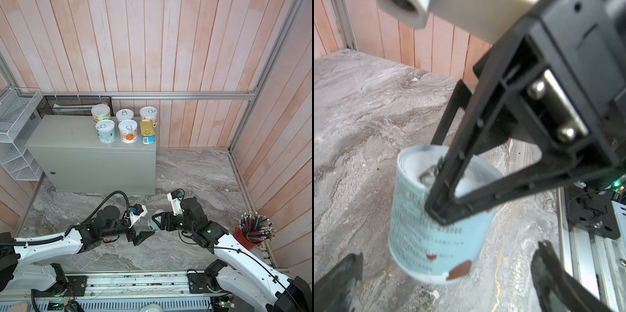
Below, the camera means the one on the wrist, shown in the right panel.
how much to move the arm left or right and up or down so it lines up with the pale blue can at x=434, y=243
0.005 m left; 0.004 m up.

How far forward, along the gripper's axis, is the pale blue can at x=434, y=243 from the tips of the jaws?
Approx. 0.008 m.

